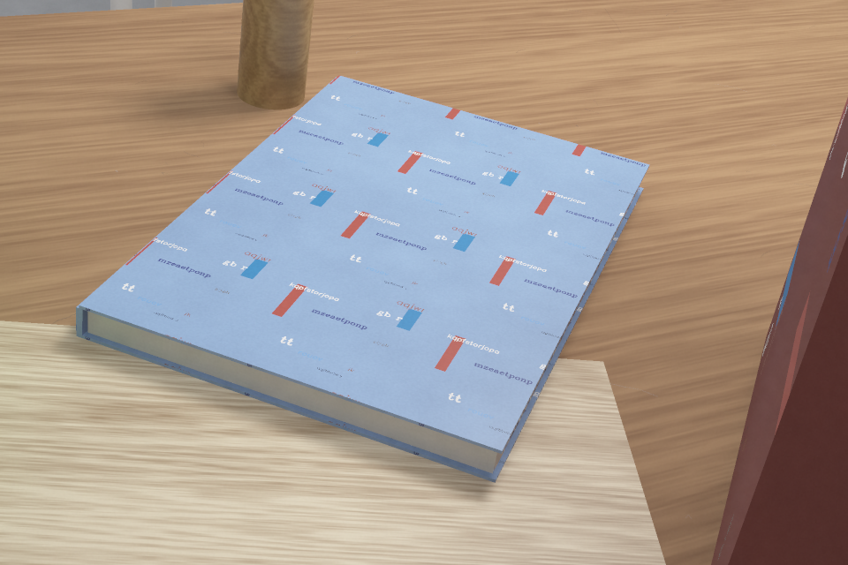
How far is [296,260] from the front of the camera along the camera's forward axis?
0.414 m

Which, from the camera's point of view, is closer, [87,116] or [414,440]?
[414,440]

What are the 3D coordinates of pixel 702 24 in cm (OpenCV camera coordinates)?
(13.6, -12.6, 66.3)

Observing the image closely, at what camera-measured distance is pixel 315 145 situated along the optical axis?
18.83 inches

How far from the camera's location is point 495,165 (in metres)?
0.484

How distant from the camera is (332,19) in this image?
604 mm

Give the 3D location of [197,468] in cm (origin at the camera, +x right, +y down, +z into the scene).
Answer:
(-5.8, 4.8, 34.7)

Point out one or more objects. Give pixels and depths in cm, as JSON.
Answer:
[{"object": "book", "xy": [381, 272], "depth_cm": 41.5}]

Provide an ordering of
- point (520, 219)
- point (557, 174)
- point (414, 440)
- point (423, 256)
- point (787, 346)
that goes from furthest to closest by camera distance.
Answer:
point (557, 174) > point (520, 219) > point (423, 256) > point (414, 440) > point (787, 346)

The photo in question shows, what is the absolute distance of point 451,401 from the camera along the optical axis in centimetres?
36.6

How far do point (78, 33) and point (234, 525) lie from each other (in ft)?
0.956

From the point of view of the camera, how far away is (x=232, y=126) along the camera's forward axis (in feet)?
1.659

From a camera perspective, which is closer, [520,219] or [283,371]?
[283,371]

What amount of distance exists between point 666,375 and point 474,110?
175mm

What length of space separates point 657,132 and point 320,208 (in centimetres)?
17.4

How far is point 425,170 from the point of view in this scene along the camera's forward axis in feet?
1.554

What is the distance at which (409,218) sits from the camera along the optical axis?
0.445 meters

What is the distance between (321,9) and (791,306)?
0.329m
